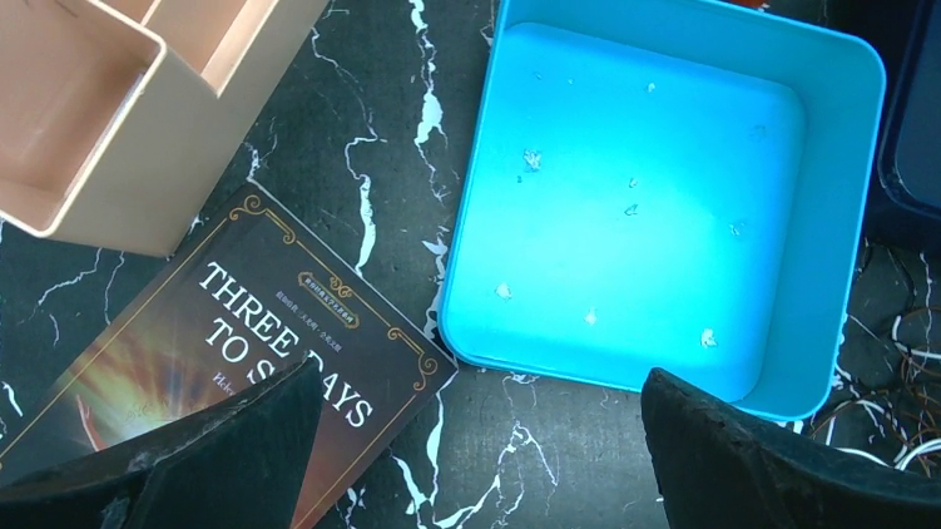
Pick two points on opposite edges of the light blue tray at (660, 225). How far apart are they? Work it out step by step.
True size ≈ 19.0 cm
Edge pixels: (471, 160), (858, 230)
Size in pixels = sqrt((858 - 471)^2 + (230 - 160)^2) = 393 px
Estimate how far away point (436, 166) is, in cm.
29.0
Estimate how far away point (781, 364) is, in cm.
28.5
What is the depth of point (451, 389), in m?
0.290
